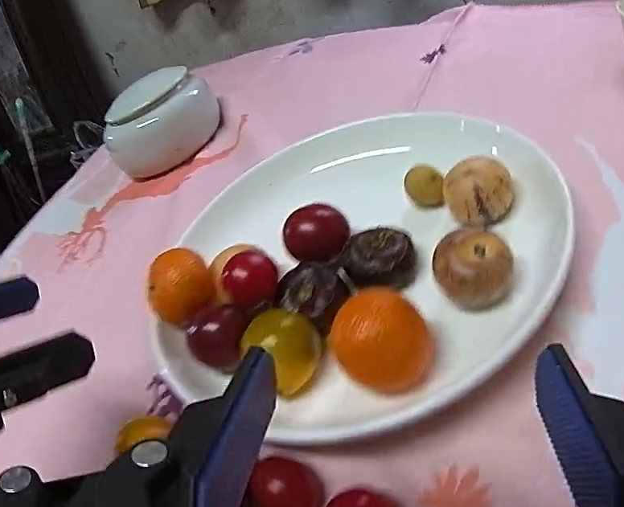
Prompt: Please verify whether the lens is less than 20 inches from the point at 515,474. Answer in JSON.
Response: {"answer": true}

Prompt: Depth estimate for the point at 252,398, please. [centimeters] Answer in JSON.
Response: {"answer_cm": 10.8}

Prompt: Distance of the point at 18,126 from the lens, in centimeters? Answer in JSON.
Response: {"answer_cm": 151.3}

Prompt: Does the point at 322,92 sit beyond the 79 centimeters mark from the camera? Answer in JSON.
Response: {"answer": false}

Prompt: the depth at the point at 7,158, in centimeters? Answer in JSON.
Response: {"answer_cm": 156.7}

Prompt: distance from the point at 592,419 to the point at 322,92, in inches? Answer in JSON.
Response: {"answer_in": 18.2}

